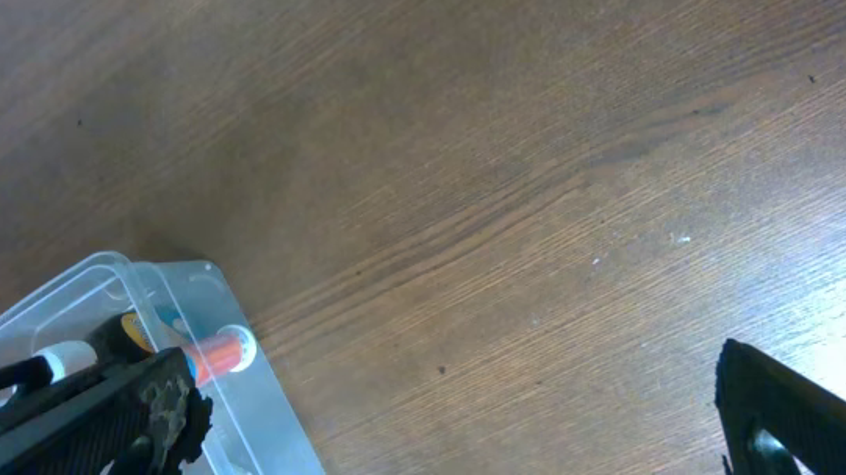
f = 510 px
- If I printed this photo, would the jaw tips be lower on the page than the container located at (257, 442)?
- No.
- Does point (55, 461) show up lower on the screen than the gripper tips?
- Yes.
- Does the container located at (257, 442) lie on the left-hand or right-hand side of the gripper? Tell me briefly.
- Horizontally, the container located at (257, 442) is offset from the gripper to the left.
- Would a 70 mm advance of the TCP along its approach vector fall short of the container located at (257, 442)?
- yes
